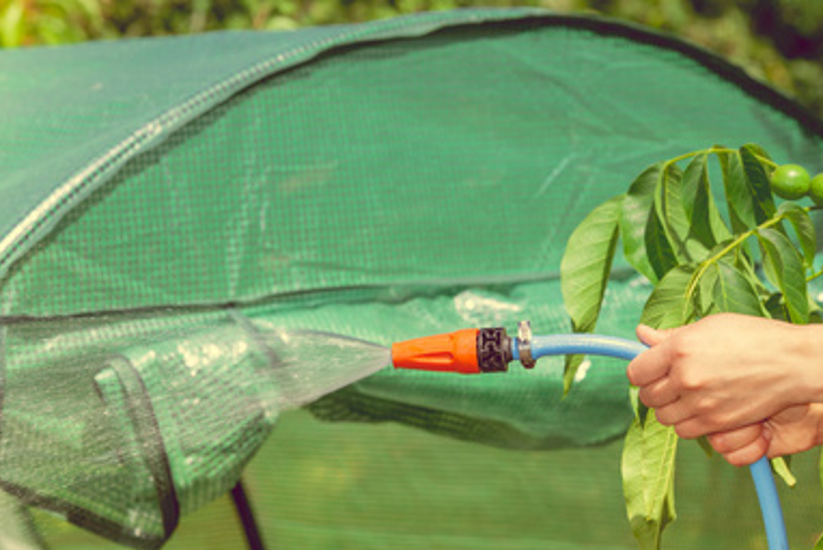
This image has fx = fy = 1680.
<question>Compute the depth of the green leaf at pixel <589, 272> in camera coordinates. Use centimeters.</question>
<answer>Roughly 149 cm.</answer>
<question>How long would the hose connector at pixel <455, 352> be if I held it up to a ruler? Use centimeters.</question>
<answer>Roughly 10 cm.</answer>
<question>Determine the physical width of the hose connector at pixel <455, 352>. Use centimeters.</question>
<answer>Roughly 3 cm.</answer>
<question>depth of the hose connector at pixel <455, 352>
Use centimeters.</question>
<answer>Roughly 142 cm.</answer>
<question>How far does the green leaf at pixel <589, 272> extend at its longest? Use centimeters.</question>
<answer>Roughly 18 cm.</answer>
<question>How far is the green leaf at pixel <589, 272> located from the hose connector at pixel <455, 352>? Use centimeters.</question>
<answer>Roughly 15 cm.</answer>
